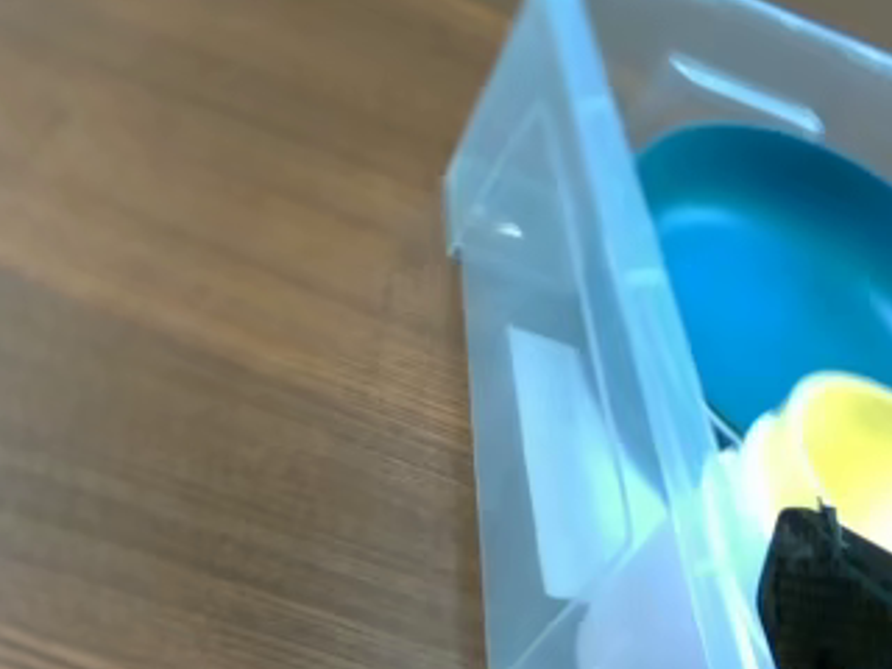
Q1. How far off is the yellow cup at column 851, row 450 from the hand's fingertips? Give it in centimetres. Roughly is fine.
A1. 21 cm

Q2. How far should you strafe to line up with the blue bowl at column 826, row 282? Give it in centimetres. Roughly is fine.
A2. 23 cm right

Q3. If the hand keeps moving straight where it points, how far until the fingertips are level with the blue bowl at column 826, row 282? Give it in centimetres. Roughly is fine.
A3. 31 cm

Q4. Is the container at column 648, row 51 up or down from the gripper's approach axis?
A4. Down

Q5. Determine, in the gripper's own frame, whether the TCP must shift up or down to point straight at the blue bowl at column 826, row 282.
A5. Down

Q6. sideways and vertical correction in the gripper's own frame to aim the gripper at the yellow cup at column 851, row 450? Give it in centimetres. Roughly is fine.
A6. 14 cm right, then 9 cm down

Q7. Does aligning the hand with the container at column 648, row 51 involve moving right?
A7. Yes

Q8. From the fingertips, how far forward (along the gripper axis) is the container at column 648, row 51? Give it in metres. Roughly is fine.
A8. 0.36 m

